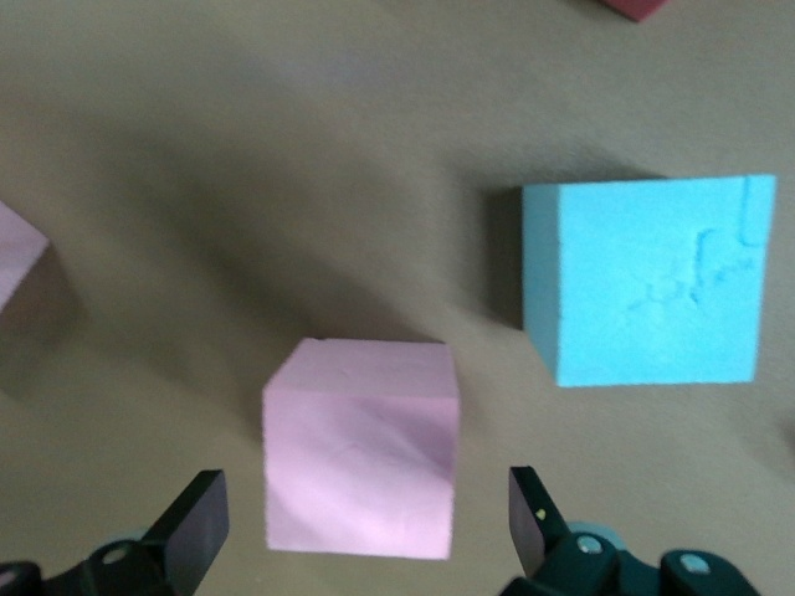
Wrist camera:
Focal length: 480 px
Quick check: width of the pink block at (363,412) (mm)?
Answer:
I'd put it at 61 millimeters.
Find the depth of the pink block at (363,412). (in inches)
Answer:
Its depth is about 6 inches.
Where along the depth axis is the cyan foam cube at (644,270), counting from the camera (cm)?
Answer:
I'd estimate 14 centimeters.
